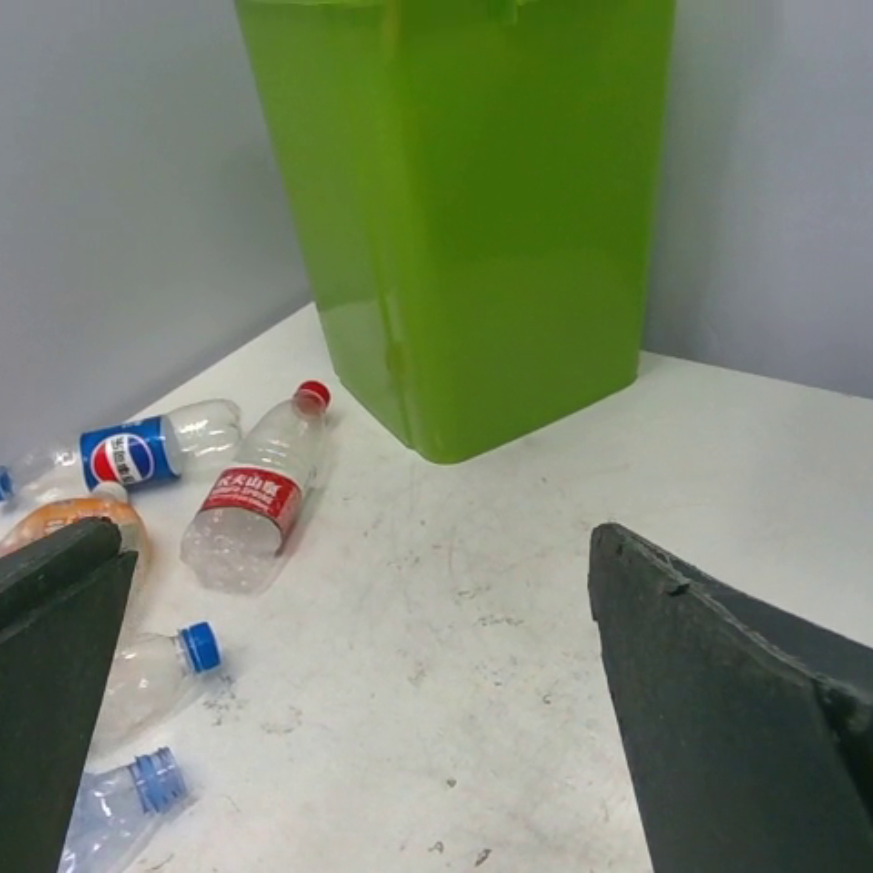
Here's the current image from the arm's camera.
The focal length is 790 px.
Question for the scene: gripper goes 17 centimeters ahead in its facing direction — is the lime-green bin near (466, 110) still beyond it? True or false? -> true
Would lining up on the lime-green bin near (466, 110) mean heading right? True or false? -> true
Figure out whether the bottle near (240, 526) lies left or right of the hand. Answer in a sentence. -> I'm going with left.
How far away along the pointing direction is the bottle near (240, 526) from the gripper fingertips? Tell me briefly. -> Around 24.0 centimeters to go.
